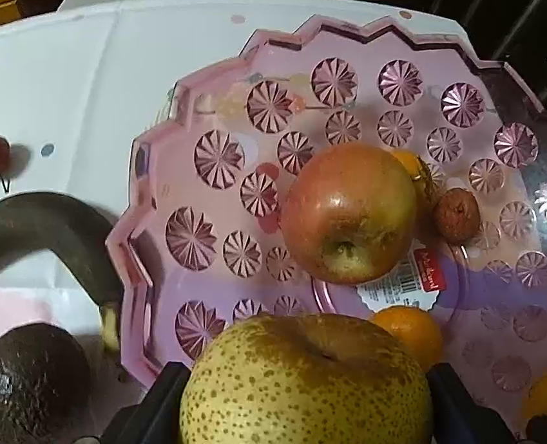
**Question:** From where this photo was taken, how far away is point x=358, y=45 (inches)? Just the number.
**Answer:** 8.3

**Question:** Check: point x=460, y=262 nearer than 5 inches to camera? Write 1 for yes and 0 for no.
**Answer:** 0

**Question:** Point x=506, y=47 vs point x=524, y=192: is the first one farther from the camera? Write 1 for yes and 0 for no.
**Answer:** 1

